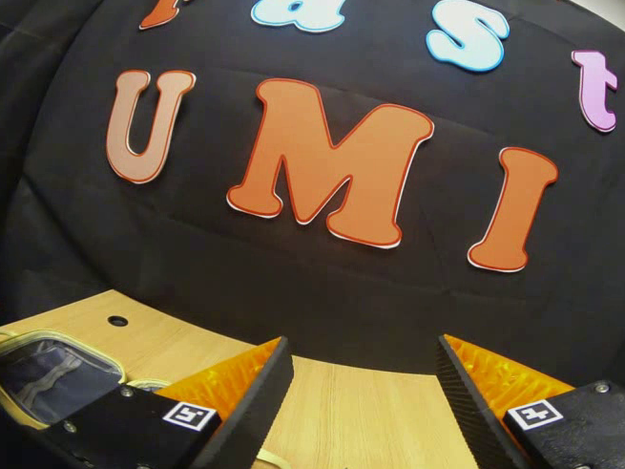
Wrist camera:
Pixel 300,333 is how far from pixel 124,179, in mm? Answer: 571mm
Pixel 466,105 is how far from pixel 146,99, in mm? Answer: 710mm
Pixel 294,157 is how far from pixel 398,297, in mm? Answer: 376mm
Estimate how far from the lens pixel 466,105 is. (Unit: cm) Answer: 50.0cm
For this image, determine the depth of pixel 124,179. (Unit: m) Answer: 0.620m
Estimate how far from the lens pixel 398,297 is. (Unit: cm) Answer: 60.0cm
